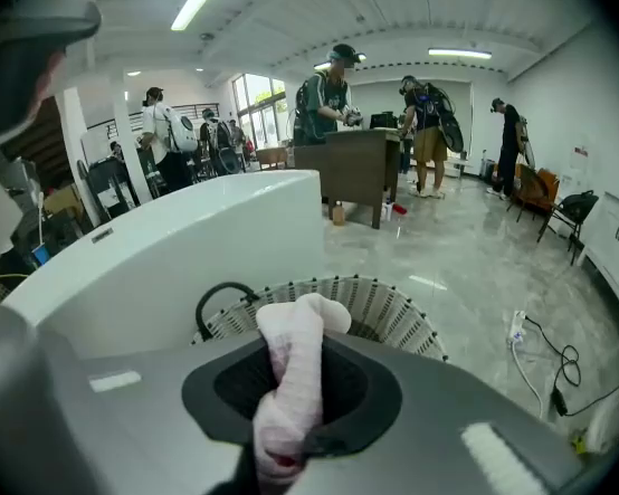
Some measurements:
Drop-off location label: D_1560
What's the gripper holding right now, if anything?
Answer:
A pale pinkish cloth.
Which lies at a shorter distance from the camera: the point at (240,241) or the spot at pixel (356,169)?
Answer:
point at (240,241)
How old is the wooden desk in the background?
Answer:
Can't tell from the photo.
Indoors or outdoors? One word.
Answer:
Indoors
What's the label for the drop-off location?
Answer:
The drop-off location label is D_1560.
